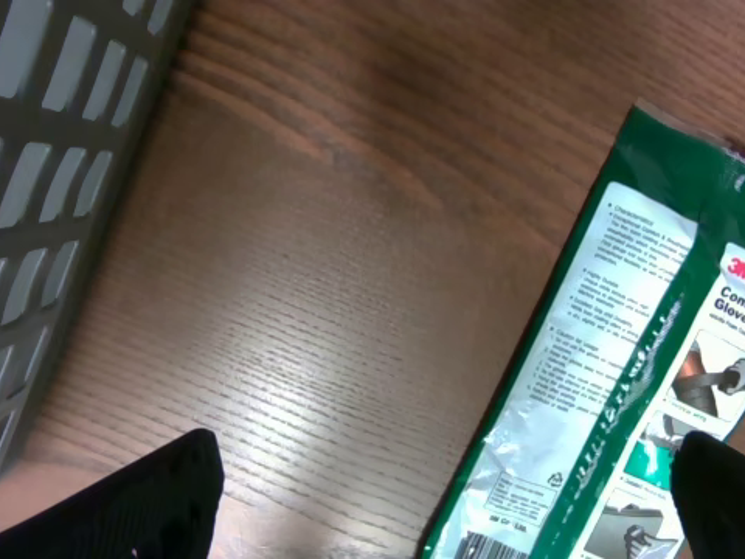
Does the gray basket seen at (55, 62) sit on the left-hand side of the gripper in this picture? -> yes
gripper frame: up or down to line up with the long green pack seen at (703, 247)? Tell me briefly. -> It's down in the gripper's frame.
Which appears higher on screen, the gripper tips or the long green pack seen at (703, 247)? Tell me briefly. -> In the photo, the long green pack seen at (703, 247) appears higher than the gripper tips.
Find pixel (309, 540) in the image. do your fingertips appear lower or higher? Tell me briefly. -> In the image, the fingertips appear higher than pixel (309, 540).
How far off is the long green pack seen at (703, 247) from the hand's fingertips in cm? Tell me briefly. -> Close to 21.2 centimeters.
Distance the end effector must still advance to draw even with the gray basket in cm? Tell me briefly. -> I'd say 7.6 centimeters.
